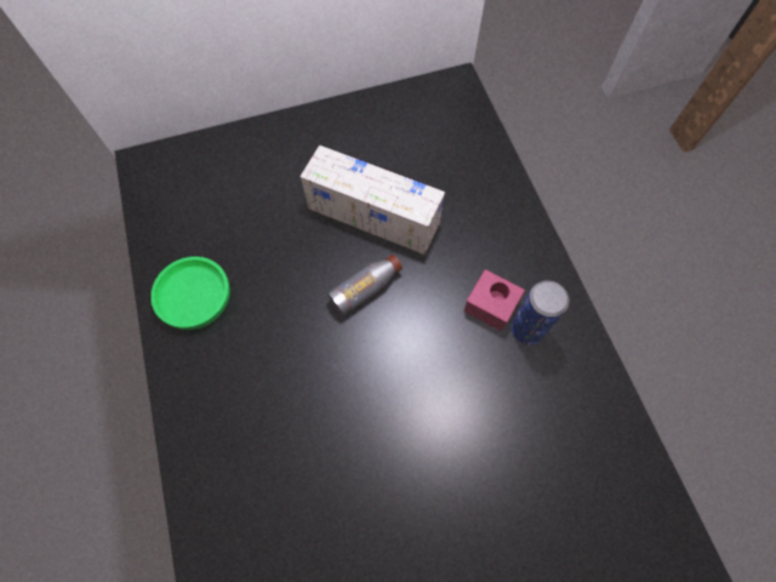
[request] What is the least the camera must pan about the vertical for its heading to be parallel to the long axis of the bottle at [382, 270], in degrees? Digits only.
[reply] 53
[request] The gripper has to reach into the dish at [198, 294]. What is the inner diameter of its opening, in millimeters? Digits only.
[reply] 111
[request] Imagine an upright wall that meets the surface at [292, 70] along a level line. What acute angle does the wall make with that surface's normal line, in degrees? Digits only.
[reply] 90
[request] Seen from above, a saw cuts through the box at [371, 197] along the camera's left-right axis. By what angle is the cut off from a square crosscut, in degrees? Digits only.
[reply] 65
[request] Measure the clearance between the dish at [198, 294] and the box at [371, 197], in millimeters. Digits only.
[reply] 183
